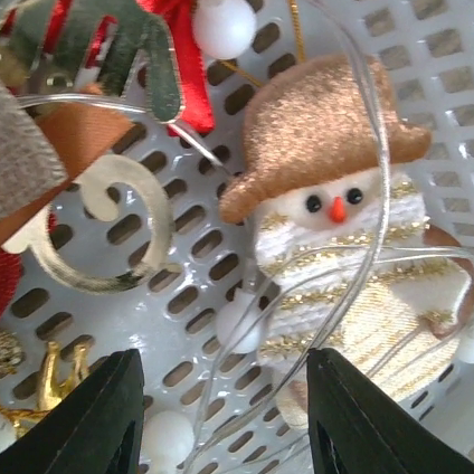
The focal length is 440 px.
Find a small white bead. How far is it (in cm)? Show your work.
Location: (224, 18)
Edges: (192, 22), (256, 22)
Size in pixels = 256 - 192 = 64 px
Physical size ≈ 1.6 cm
Depth = focal length * physical size / size in pixels = 440 * 1.6 / 64 = 11.0 cm
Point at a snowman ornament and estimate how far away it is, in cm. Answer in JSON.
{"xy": [309, 185], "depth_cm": 12.1}
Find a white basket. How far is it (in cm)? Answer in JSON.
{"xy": [472, 34], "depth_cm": 10.1}
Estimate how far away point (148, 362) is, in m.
0.132
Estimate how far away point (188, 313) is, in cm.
13.4
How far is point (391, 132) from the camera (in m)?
0.122
